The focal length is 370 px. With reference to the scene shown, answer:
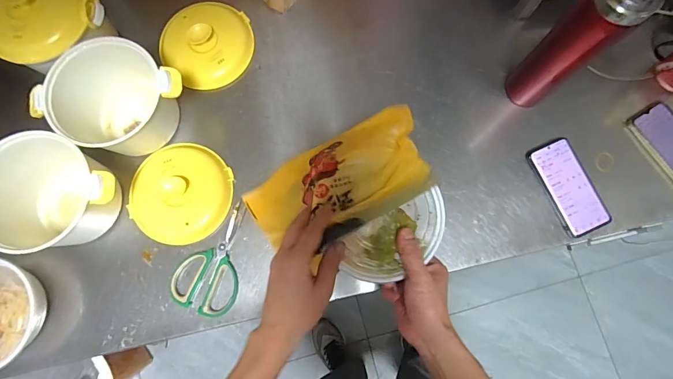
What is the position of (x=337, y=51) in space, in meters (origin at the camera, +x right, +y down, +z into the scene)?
(0.003, -0.262, 0.698)

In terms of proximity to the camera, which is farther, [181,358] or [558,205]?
[181,358]

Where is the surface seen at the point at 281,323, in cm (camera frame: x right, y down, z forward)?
(-5.8, 14.2, 38.8)

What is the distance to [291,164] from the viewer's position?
1.792 ft

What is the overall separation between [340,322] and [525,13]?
1.057 metres

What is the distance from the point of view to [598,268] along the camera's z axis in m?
1.387

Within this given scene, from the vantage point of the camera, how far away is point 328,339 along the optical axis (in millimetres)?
1254

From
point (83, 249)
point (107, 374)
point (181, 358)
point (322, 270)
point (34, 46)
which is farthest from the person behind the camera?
point (181, 358)

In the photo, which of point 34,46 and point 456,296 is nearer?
point 34,46

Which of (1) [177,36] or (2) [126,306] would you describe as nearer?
(2) [126,306]

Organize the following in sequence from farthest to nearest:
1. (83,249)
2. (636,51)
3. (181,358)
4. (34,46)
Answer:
(181,358)
(636,51)
(83,249)
(34,46)

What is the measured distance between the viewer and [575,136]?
2.682ft

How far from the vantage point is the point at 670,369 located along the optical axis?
1.292m

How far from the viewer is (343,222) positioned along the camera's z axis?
17.33 inches

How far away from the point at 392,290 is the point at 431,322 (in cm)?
6.5

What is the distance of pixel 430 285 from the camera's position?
42.4 cm

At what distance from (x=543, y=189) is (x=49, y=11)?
2.738 feet

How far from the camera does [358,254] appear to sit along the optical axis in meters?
0.451

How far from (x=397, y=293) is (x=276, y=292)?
15.8 cm

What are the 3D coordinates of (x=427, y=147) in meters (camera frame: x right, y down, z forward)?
(0.161, -0.074, 0.650)

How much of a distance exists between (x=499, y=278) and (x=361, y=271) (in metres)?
1.084

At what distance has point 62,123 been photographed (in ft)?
1.913

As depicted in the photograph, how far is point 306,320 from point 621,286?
1.427 meters
